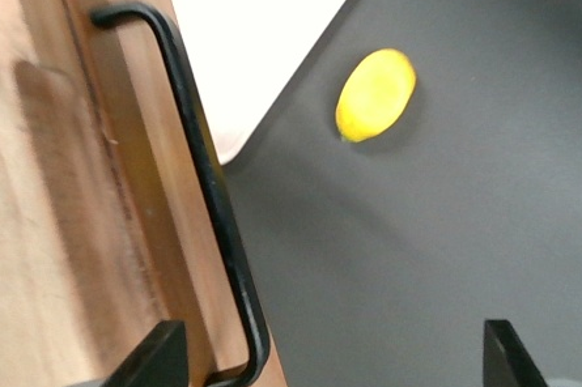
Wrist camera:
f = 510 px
> The yellow lemon at pixel (379, 84): how long? Tell me briefly.
That's around 8.6 centimeters.
> Would you mind estimating how wide the yellow lemon at pixel (379, 84) is? Tell me briefly.
Probably around 5.3 centimeters.
> If you stretched a string from the black bar handle at pixel (222, 383) straight to the yellow lemon at pixel (379, 84), how long would it be? Tell me briefly.
I'd say 27.2 centimeters.
